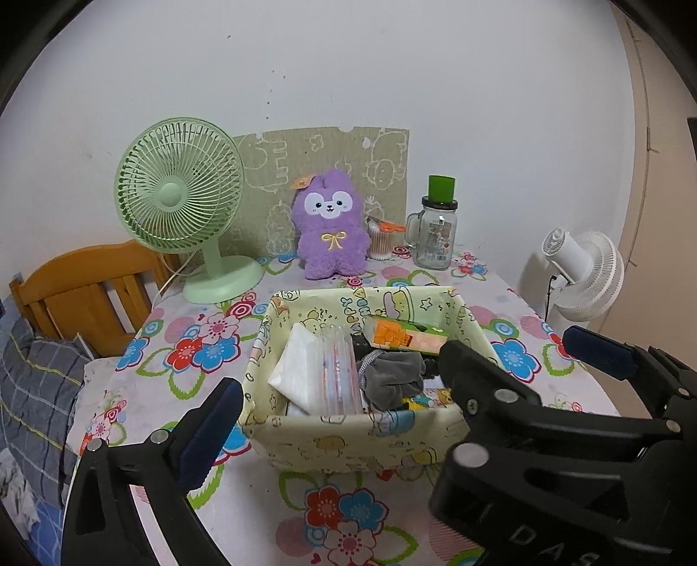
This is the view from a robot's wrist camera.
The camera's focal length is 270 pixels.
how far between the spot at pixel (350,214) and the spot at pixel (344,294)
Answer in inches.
10.5 inches.
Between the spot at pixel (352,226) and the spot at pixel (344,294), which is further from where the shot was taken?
The spot at pixel (352,226).
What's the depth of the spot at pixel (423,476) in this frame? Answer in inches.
7.8 inches.
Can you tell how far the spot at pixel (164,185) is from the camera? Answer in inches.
10.7 inches.
